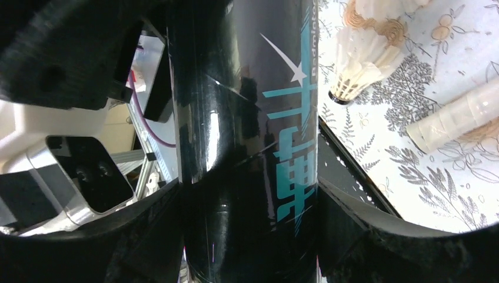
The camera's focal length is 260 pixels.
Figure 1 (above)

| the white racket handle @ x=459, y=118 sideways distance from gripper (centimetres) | right: 16.4 |
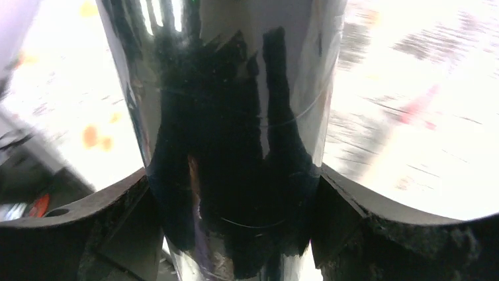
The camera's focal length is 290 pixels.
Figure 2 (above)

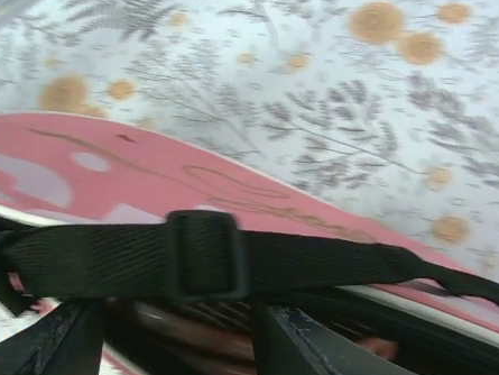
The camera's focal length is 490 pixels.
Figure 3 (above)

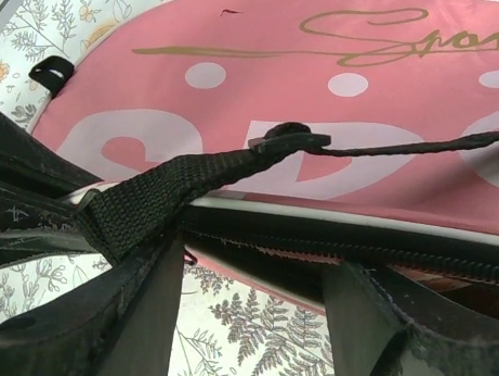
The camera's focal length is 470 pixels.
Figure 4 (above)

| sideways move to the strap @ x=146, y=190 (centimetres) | left: 2.8 |
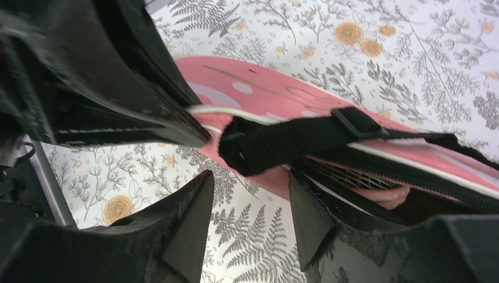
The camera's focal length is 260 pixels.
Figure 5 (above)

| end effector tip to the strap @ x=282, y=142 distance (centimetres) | 4.1 |
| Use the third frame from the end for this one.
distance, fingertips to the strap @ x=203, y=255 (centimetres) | 4.0 |
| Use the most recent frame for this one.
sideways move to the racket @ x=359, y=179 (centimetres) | right: 6.0 |
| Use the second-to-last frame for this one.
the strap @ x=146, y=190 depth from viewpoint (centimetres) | 12.6 |
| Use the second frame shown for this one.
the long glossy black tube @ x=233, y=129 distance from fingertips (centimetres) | 8.5 |
